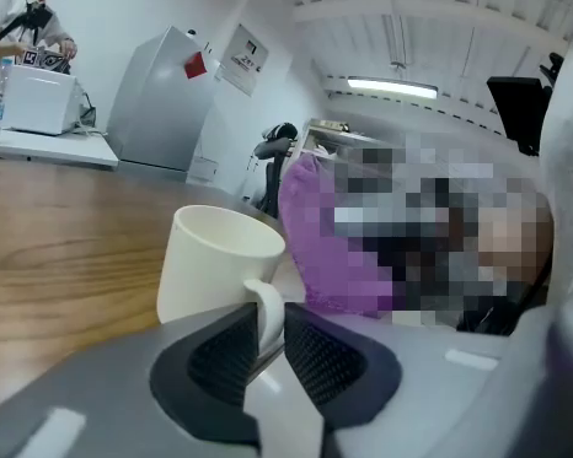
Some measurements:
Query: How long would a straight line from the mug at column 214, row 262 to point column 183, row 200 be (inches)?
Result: 16.2 inches.
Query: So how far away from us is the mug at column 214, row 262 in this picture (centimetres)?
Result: 10.0 centimetres.
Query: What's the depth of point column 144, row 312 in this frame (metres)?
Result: 0.130 metres.
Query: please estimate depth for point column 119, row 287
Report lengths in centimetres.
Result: 13.6 centimetres.
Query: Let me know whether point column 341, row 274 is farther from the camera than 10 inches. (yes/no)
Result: No.
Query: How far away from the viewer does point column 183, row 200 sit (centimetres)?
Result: 43.2 centimetres.
